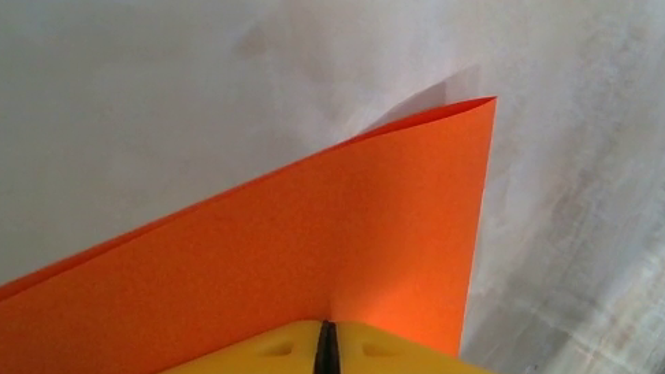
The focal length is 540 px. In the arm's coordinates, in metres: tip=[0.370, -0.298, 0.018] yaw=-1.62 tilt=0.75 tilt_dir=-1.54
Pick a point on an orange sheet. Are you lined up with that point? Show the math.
Orange sheet: pixel (357, 230)
Where the gripper would land if lowered vertically: (321, 341)
Error right in the picture ≈ 0.007 m
Error up in the picture ≈ 0.021 m
Picture right, in the arm's axes = (cos(yaw), sin(yaw)) = (cos(-1.62), sin(-1.62)) = (-0.049, -0.999)
Picture up, in the arm's axes = (-sin(yaw), cos(yaw)) = (0.999, -0.049)
Move = error right × picture right + error up × picture up = 0.007 × (-0.049, -0.999) + 0.021 × (0.999, -0.049) = (0.021, -0.008) m
New position = tip + move = (0.370, -0.298) + (0.021, -0.008) = (0.391, -0.306) m
Distance to move = √(0.021² + (-0.008)²) = 0.022 m
Lined up (within 0.02 m)? 0.022 ≥ 0.02, so no
